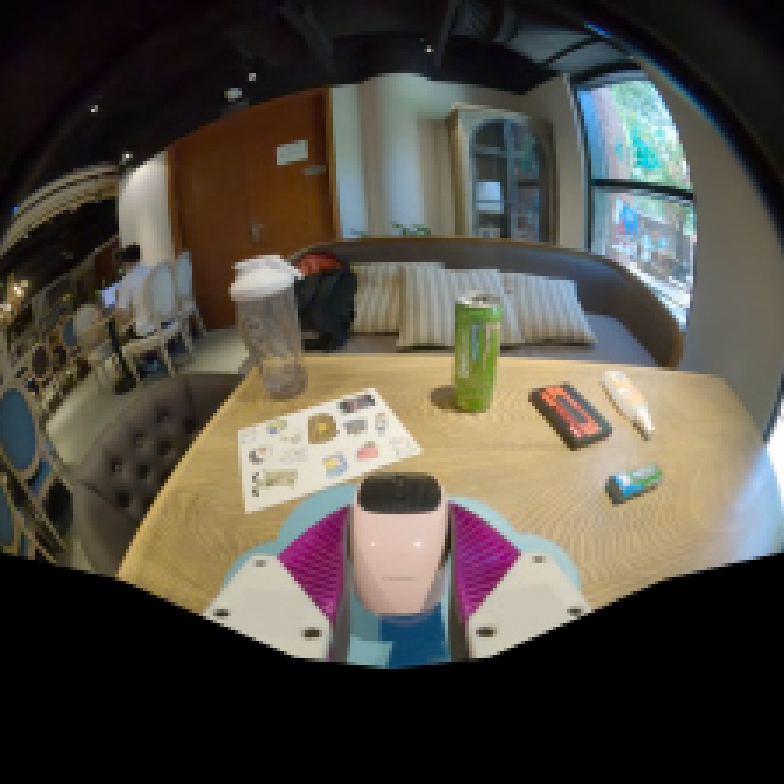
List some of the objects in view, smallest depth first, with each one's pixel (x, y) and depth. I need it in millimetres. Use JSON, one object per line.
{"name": "small green battery", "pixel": [624, 488], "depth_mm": 245}
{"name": "green beverage can", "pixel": [477, 316], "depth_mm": 332}
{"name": "clear shaker bottle", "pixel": [260, 288], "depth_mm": 353}
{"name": "white sticker sheet", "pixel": [355, 435], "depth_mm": 383}
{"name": "white glue bottle", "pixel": [617, 386], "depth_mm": 400}
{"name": "striped pillow", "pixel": [547, 309], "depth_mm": 1062}
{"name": "brown sofa", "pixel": [631, 323], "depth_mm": 1068}
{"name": "striped pillow", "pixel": [428, 295], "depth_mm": 1120}
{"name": "black backpack", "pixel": [323, 299], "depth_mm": 1202}
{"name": "striped pillow", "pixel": [376, 309], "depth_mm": 1211}
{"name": "glass door cabinet", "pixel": [505, 187], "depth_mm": 2045}

